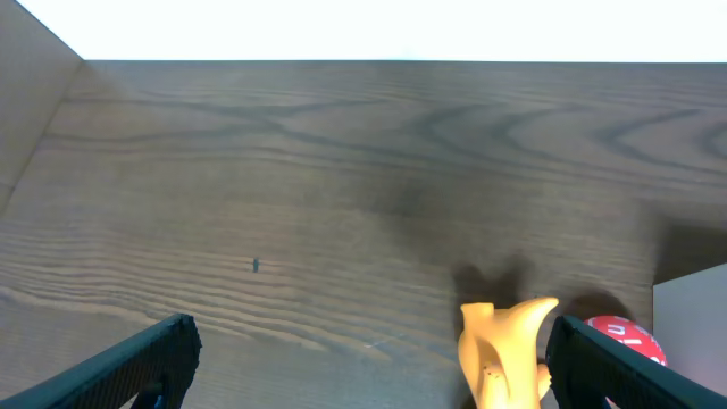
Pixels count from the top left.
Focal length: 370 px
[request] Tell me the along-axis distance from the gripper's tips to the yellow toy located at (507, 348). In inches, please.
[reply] 4.9 inches
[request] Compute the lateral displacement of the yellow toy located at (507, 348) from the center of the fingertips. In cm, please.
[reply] 10.4 centimetres to the right
